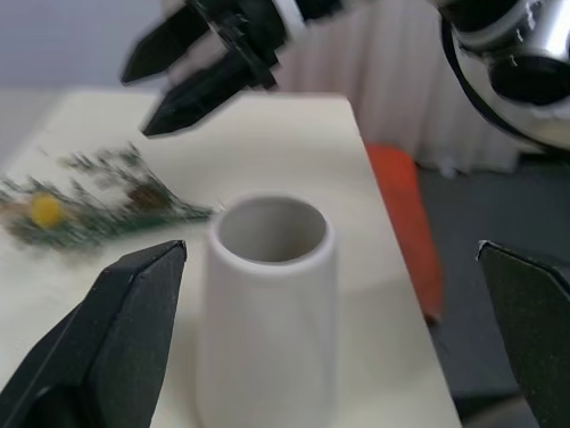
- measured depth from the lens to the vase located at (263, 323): 18.4 cm
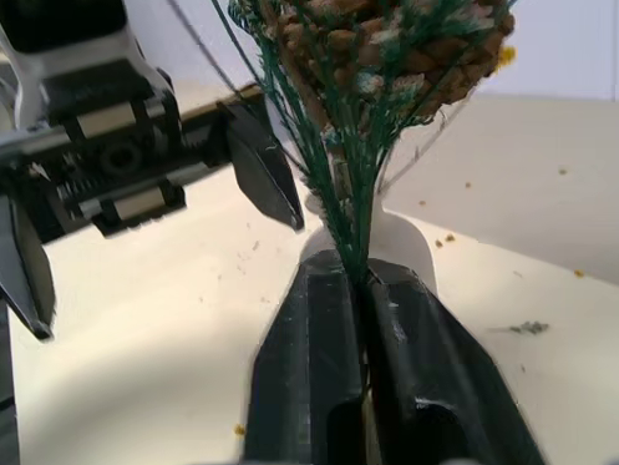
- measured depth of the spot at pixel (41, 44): 16.9 cm
